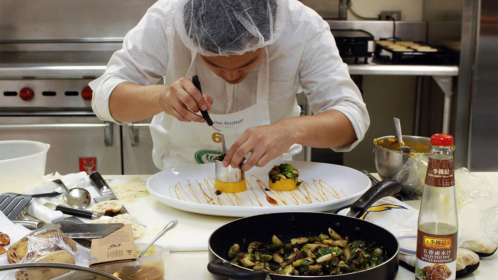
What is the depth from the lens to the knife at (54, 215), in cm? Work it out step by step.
Edges: (24, 209), (100, 218)
True span across the view ≈ 18.3 cm
Span in the image = √((100 - 24)² + (218 - 209)²) = 77 px
Focal length ≈ 490 px
Depth = focal length × true span / span in the image = 490 × 18.3 / 77 = 116.5 cm
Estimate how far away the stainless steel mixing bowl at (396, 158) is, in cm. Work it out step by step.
Edges: (373, 151), (430, 151)
True span across the view ≈ 16.2 cm
Span in the image = 430 - 373 = 57 px
Depth = focal length × true span / span in the image = 490 × 16.2 / 57 = 139.3 cm
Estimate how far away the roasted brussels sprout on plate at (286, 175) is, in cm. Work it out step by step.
Edges: (268, 182), (300, 182)
True span across the view ≈ 8.9 cm
Span in the image = 300 - 268 = 32 px
Depth = focal length × true span / span in the image = 490 × 8.9 / 32 = 136.3 cm
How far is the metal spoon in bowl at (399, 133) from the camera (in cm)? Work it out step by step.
Edges: (394, 117), (406, 153)
True span across the view ≈ 11.1 cm
Span in the image = √((406 - 394)² + (153 - 117)²) = 38 px
Depth = focal length × true span / span in the image = 490 × 11.1 / 38 = 143.1 cm
